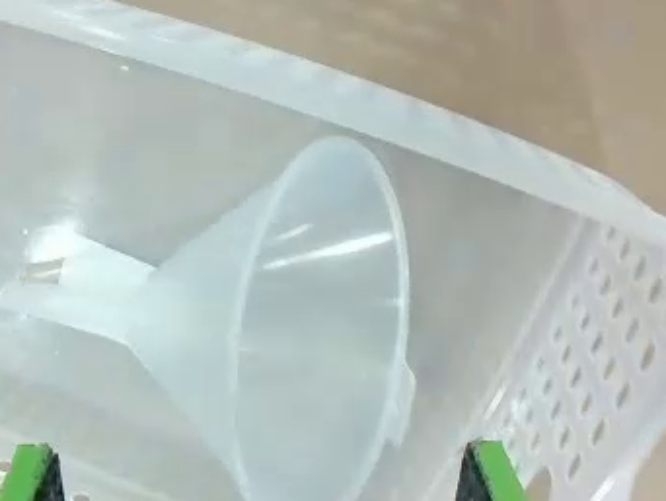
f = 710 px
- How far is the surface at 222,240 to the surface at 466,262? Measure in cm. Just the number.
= 7.9
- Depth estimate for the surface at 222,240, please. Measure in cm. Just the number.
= 22.9
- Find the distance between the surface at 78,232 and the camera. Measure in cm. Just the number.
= 23.4
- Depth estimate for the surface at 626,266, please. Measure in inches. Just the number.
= 7.0
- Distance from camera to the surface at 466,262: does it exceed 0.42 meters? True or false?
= False.
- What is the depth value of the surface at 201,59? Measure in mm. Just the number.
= 130
